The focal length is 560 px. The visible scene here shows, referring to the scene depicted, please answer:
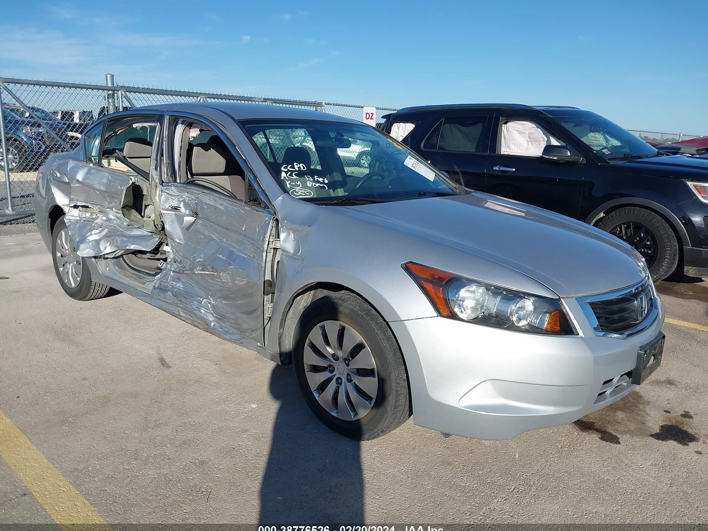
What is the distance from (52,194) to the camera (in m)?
4.77

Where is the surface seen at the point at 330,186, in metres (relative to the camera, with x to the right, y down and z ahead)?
(-0.14, -0.48, 3.39)

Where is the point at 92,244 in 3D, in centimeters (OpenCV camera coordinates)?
(-203, -17, 432)

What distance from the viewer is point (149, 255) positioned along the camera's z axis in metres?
4.34

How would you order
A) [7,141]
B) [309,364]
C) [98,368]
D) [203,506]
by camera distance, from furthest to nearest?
[7,141] → [98,368] → [309,364] → [203,506]

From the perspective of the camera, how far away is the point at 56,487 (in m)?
2.50

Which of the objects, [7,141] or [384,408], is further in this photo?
[7,141]

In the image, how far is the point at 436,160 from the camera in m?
6.66

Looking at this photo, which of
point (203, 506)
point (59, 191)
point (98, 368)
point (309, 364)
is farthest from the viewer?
point (59, 191)

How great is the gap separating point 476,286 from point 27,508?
213 cm

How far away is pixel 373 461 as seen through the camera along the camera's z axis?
2.72 meters

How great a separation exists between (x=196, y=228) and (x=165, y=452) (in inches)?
54.9

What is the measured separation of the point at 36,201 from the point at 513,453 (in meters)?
4.66

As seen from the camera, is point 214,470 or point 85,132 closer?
point 214,470

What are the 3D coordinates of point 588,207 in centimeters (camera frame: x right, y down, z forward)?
(244, -60, 578)

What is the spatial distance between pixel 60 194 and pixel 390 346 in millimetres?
3523

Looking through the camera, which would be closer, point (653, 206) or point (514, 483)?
point (514, 483)

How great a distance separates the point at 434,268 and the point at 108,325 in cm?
309

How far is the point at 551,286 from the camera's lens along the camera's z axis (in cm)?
246

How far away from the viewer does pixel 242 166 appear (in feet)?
11.0

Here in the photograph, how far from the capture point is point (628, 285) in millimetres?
2758

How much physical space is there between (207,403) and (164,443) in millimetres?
445

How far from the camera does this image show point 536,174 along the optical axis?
6.00 metres
